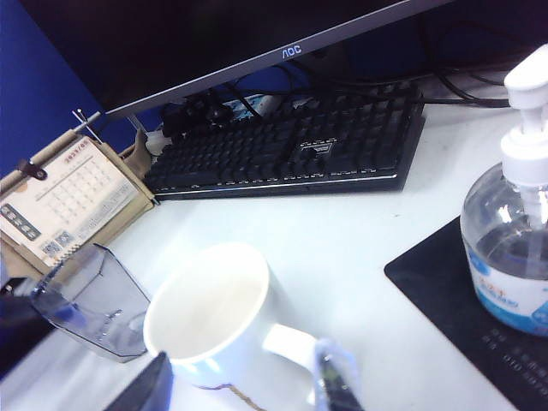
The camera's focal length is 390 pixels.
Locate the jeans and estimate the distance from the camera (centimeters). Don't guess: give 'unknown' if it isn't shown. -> unknown
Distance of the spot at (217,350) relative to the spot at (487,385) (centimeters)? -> 17 centimeters
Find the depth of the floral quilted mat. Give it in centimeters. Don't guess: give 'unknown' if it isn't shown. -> unknown
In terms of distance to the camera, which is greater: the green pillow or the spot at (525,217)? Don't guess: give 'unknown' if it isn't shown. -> unknown
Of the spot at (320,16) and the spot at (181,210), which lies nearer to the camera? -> The spot at (320,16)
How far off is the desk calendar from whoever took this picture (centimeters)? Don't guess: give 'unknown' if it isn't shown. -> 55 centimeters
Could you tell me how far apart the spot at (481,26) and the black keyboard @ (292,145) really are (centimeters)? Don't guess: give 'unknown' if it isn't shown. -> 27 centimeters
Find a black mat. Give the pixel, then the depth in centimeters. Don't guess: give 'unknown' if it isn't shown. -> (454,300), 29 centimeters
